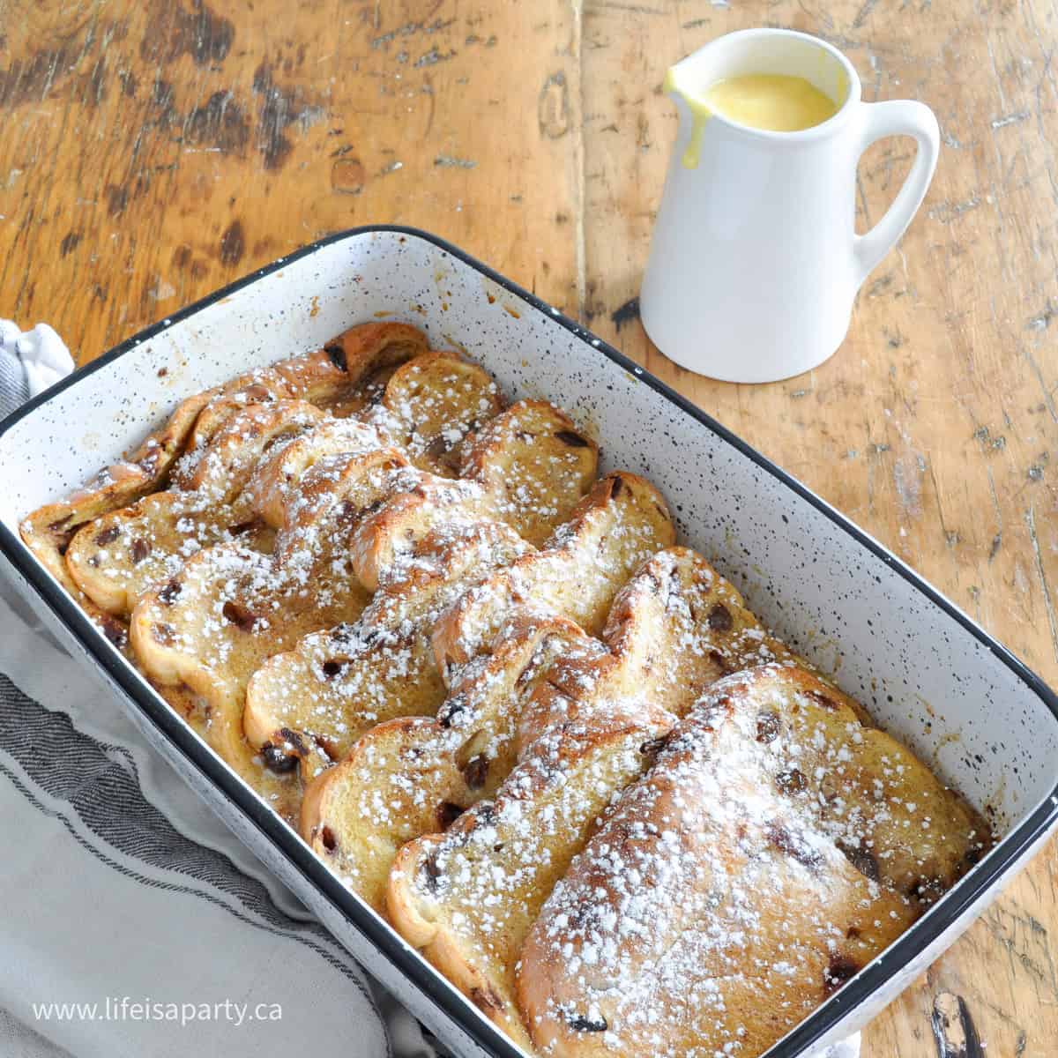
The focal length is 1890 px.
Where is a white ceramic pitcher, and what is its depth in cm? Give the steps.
Pixel: (771, 213)
Edge pixels: (716, 376), (824, 42)
Apparent size = sqrt((824 - 716)**2 + (376 - 42)**2) = 351 px
Actual size ~ 13.0 cm
Distance from the camera = focal length * actual size / apparent size = 1890 * 13.0 / 351 = 70.0 cm
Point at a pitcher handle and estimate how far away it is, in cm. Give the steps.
Pixel: (914, 182)
Edge pixels: (861, 281), (910, 100)
Apparent size = sqrt((910 - 861)**2 + (281 - 100)**2) = 188 px
Actual size ~ 7.0 cm
Distance from the camera = focal length * actual size / apparent size = 1890 * 7.0 / 188 = 70.4 cm
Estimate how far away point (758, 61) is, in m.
0.707
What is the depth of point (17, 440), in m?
0.666
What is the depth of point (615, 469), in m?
0.702
